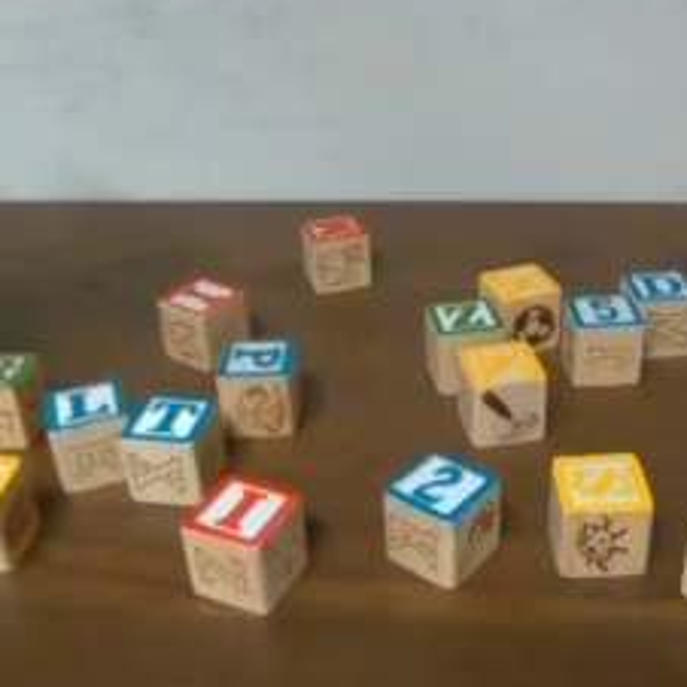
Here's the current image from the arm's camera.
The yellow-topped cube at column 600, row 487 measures 0.032 m across.
